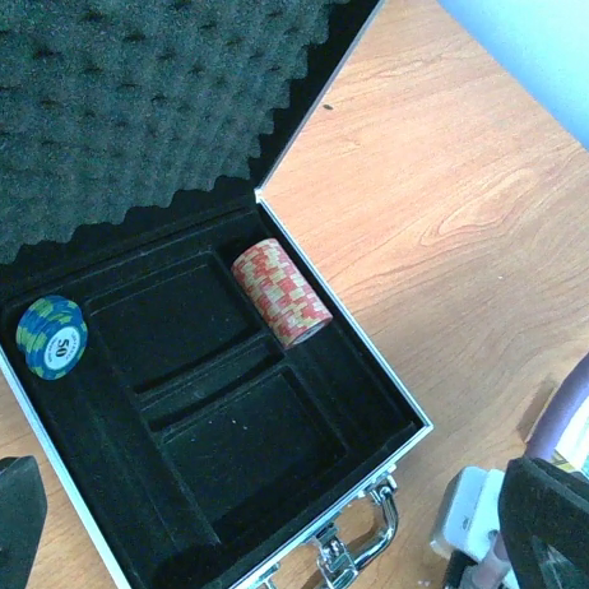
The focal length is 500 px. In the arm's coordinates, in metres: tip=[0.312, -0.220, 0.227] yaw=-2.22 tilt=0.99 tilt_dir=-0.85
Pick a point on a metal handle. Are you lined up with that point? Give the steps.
Metal handle: at (339, 564)
Going straight down, the gripper lands at: (161, 554)
Error right in the picture ~ 0.101 m
Error up in the picture ~ -0.004 m
Picture right, in the arm's axes = (cos(yaw), sin(yaw)) = (cos(-2.22), sin(-2.22)) = (-0.605, -0.797)
Picture up, in the arm's axes = (-sin(yaw), cos(yaw)) = (0.797, -0.605)
Move = error right * picture right + error up * picture up = 0.101 * (-0.605, -0.797) + (-0.004) * (0.797, -0.605) = (-0.064, -0.078) m
Target = tip + move = (0.312, -0.220) + (-0.064, -0.078) = (0.248, -0.298) m
Distance to move = sqrt((-0.064)**2 + (-0.078)**2) = 0.101 m
Lined up (within 0.02 m)? 0.101 >= 0.02, so no
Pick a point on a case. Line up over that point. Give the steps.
Case: at (209, 449)
Going straight down, the gripper lands at: (161, 554)
Error right in the picture ~ 0.023 m
Error up in the picture ~ 0.059 m
Picture right, in the arm's axes = (cos(yaw), sin(yaw)) = (cos(-2.22), sin(-2.22)) = (-0.605, -0.797)
Picture up, in the arm's axes = (-sin(yaw), cos(yaw)) = (0.797, -0.605)
Move = error right * picture right + error up * picture up = 0.023 * (-0.605, -0.797) + 0.059 * (0.797, -0.605) = (0.033, -0.054) m
Target = tip + move = (0.312, -0.220) + (0.033, -0.054) = (0.345, -0.274) m
Distance to move = sqrt(0.033**2 + (-0.054)**2) = 0.063 m
Lined up before moving (within 0.02 m)? 0.063 >= 0.02, so no
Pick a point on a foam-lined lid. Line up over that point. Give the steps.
Foam-lined lid: at (50, 117)
Going straight down, the gripper lands at: (161, 554)
Error right in the picture ~ -0.075 m
Error up in the picture ~ 0.149 m
Picture right, in the arm's axes = (cos(yaw), sin(yaw)) = (cos(-2.22), sin(-2.22)) = (-0.605, -0.797)
Picture up, in the arm's axes = (-sin(yaw), cos(yaw)) = (0.797, -0.605)
Move = error right * picture right + error up * picture up = -0.075 * (-0.605, -0.797) + 0.149 * (0.797, -0.605) = (0.164, -0.030) m
Target = tip + move = (0.312, -0.220) + (0.164, -0.030) = (0.476, -0.250) m
Distance to move = sqrt(0.164**2 + (-0.030)**2) = 0.167 m
Lined up before moving (within 0.02 m)? 0.167 >= 0.02, so no
